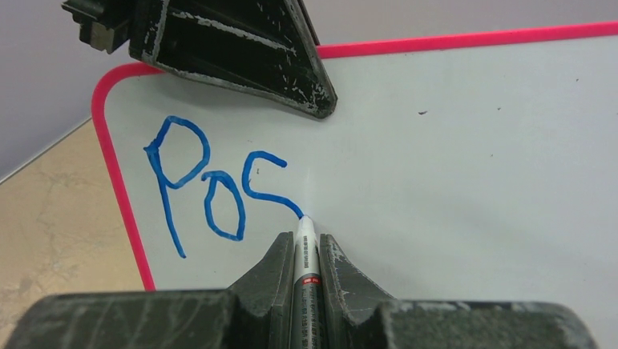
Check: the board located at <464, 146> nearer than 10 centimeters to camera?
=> no
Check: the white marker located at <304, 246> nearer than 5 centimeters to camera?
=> no
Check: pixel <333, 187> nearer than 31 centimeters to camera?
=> yes
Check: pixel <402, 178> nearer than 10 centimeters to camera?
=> no
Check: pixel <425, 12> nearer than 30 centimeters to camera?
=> no
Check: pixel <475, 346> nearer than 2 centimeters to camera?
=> no
